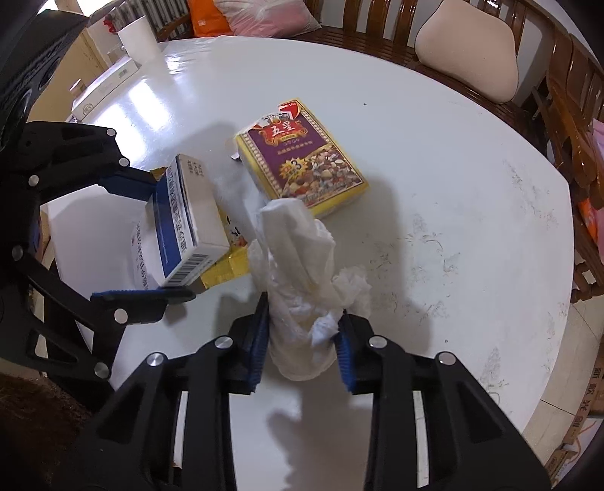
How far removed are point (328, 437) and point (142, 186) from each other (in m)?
0.187

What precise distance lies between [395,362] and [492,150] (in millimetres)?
227

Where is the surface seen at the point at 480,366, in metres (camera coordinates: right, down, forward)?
(0.118, 0.082, 0.103)

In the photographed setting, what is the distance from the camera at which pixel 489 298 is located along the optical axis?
118 mm

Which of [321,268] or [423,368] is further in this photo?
[321,268]

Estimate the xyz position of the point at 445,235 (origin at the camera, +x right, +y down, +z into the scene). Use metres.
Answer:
(0.097, -0.005, 0.137)

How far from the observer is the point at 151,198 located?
11.9cm

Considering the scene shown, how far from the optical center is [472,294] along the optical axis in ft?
0.398

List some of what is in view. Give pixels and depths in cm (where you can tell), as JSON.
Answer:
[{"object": "crumpled white tissue", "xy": [302, 272], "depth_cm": 9.6}, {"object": "flat white box", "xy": [105, 87]}, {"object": "white cup", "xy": [138, 38]}]

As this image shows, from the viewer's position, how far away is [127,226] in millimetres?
163

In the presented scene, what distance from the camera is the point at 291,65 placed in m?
0.225

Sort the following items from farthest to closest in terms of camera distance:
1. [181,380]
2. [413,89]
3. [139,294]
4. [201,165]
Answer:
[413,89] > [201,165] > [139,294] > [181,380]

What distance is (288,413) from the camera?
108 millimetres

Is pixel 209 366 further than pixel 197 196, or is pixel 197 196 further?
pixel 197 196

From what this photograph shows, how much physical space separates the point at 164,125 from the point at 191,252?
0.213 meters

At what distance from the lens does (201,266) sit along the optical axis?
103 mm

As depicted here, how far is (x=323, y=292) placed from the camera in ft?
0.318

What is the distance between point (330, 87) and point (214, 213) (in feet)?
0.616
